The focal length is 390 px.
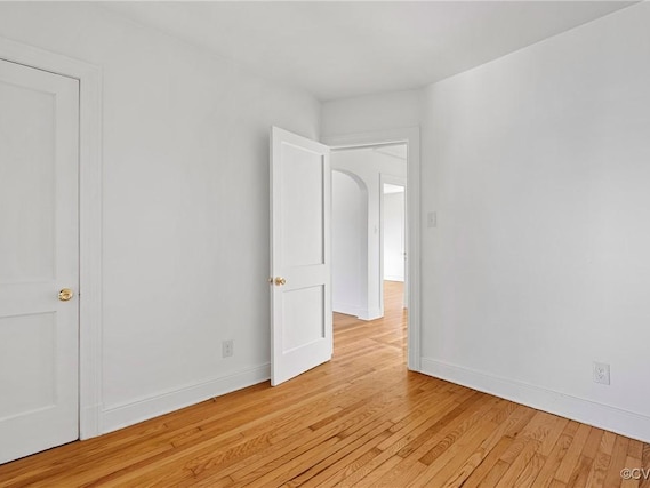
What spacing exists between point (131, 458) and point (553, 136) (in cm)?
322

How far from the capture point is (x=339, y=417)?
253cm

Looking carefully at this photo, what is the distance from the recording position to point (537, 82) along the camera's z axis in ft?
8.78

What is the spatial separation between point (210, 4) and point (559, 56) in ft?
7.38

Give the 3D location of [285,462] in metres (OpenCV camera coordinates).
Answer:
(-0.21, 1.15, 2.04)

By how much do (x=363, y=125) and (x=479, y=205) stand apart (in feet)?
4.34

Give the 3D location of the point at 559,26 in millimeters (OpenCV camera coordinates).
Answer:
(1493, -1384, 2456)

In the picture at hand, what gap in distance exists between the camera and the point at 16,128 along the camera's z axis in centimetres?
204

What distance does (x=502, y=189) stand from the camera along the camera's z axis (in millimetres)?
2883

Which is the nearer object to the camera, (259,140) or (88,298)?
(88,298)

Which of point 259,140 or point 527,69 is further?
point 259,140

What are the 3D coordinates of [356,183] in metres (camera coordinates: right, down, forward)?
(0.49, -0.92, 5.85)

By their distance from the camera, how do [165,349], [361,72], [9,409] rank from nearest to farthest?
[9,409]
[165,349]
[361,72]

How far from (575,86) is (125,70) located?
9.44 feet

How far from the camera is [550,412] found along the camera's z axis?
2.59m

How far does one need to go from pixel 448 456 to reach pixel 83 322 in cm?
219

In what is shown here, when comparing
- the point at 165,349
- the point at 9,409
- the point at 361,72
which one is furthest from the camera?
the point at 361,72

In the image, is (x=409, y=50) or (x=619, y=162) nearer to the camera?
(x=619, y=162)

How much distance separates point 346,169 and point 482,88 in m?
2.58

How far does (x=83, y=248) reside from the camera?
2.26 m

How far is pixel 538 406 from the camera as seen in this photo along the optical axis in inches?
105

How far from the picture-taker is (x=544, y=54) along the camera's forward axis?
8.63 ft

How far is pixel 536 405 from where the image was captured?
267cm
